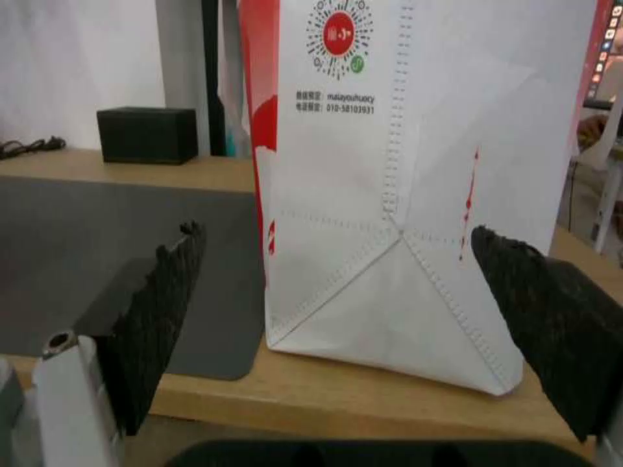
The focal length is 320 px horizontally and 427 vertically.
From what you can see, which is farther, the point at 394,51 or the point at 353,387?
the point at 353,387

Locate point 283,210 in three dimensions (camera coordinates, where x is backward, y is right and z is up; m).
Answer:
(-0.243, -0.021, 0.014)

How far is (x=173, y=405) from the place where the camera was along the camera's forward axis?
253 mm

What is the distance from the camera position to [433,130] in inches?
8.01

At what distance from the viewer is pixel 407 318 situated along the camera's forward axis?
234 millimetres

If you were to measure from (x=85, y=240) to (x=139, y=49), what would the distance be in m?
0.539

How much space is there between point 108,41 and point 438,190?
94.7 centimetres

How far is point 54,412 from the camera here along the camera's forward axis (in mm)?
59

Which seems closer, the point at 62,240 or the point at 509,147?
the point at 509,147

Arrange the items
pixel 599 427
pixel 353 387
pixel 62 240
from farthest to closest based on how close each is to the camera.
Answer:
pixel 62 240
pixel 353 387
pixel 599 427

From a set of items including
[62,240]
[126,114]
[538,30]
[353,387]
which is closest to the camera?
[538,30]

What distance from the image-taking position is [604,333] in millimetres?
70

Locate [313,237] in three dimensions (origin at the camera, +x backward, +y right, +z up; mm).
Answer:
(-240, 2, -2)

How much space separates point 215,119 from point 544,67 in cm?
93.3

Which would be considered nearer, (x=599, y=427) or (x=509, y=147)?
(x=599, y=427)

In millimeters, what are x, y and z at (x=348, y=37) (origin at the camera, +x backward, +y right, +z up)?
(-207, 24, 97)

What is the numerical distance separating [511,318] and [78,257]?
0.487m

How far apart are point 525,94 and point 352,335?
0.166 metres

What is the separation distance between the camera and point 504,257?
0.321 ft

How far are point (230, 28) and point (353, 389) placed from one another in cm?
28.0

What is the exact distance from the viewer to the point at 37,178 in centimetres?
66.0

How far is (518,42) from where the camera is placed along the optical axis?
0.184 metres

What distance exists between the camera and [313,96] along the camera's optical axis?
0.720 ft
